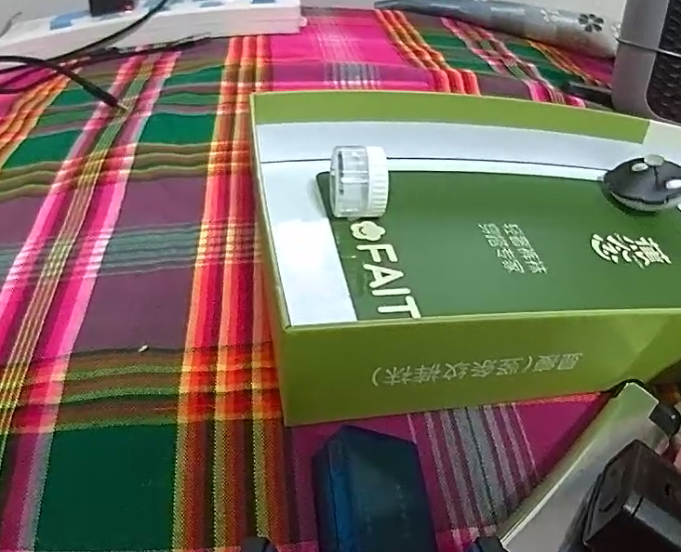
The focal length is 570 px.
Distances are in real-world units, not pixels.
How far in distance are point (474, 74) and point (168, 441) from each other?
1.013ft

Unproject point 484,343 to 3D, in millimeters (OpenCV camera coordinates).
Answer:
(35, 16, 135)

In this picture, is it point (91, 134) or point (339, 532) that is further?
point (91, 134)

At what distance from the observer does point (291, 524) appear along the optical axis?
124 millimetres

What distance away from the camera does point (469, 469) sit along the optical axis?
139 mm

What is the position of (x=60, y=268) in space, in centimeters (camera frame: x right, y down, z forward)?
(-10.2, -0.7, 19.4)

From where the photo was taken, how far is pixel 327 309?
0.585ft

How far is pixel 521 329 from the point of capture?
0.439 feet

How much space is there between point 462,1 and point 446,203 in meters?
0.372

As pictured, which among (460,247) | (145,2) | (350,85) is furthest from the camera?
(145,2)

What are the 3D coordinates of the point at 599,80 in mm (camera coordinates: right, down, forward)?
(214, -179, 439)

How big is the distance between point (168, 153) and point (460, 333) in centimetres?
18.2

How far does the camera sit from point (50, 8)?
1.839 feet

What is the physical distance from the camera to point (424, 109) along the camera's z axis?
248mm

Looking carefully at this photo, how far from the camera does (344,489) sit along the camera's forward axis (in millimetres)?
121

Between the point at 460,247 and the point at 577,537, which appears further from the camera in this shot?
the point at 460,247

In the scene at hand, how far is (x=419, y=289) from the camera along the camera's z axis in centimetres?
18.9

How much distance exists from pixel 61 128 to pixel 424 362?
0.839 feet

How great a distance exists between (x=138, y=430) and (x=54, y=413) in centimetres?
2.8

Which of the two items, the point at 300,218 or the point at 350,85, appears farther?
the point at 350,85

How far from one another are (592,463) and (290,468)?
7.8 cm

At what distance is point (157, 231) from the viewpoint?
0.212 meters

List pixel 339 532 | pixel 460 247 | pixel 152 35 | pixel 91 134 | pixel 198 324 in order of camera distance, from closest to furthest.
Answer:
pixel 339 532 < pixel 198 324 < pixel 460 247 < pixel 91 134 < pixel 152 35
